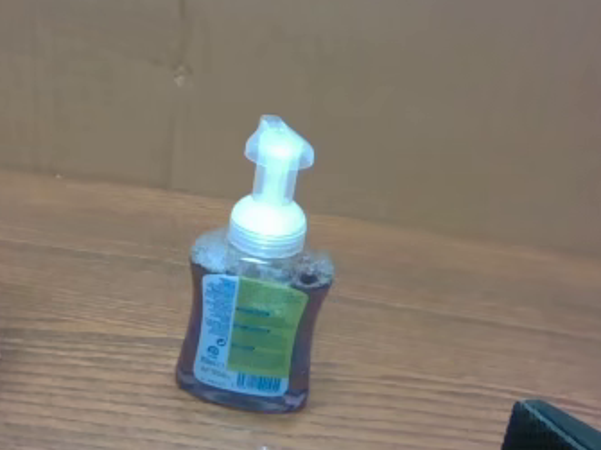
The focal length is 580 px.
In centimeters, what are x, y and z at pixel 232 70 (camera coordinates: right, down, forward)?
(-6.8, -15.2, 57.1)

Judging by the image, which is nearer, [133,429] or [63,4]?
[133,429]

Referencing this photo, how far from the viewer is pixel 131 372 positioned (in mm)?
362

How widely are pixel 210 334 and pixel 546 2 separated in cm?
43.7

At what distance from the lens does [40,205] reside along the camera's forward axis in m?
0.539

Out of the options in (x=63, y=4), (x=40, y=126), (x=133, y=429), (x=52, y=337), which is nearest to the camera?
(x=133, y=429)

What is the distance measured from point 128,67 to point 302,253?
34.2 cm

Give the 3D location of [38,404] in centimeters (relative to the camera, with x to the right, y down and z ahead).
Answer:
(-15.2, 10.5, 32.1)

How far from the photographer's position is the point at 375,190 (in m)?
0.631

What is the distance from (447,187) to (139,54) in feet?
1.128

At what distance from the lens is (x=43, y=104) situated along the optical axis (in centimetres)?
57.8

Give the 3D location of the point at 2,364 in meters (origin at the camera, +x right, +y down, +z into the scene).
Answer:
(-0.186, 0.088, 0.342)

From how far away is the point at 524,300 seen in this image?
54.5 cm

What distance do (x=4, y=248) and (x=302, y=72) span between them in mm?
322

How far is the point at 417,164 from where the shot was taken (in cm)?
61.9

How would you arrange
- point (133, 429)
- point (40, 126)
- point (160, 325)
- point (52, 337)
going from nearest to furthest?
point (133, 429) < point (52, 337) < point (160, 325) < point (40, 126)

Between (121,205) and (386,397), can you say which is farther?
(121,205)

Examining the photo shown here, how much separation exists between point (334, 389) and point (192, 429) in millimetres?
102

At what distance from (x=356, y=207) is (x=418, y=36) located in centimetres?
18.2

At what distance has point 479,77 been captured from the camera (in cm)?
58.2

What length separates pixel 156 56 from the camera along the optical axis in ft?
1.842

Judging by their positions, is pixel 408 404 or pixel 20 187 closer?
pixel 408 404

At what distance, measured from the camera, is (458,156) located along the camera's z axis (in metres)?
0.616
